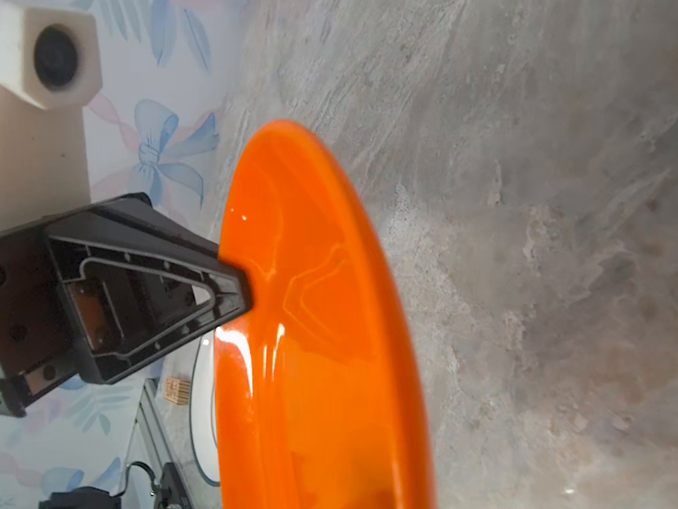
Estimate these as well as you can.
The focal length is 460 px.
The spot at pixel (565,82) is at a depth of 0.238 meters.
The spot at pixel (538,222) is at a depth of 0.232 meters.
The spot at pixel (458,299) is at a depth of 0.262 meters.
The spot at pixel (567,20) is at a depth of 0.246 meters.
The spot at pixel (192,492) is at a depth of 0.517 meters.
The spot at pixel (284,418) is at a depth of 0.165 meters.
